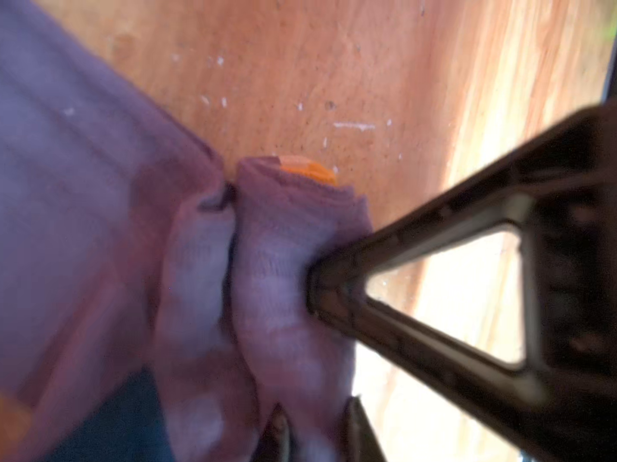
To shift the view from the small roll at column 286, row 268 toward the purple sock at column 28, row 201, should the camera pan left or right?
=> left
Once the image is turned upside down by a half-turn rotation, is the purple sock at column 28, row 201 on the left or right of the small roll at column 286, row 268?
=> right
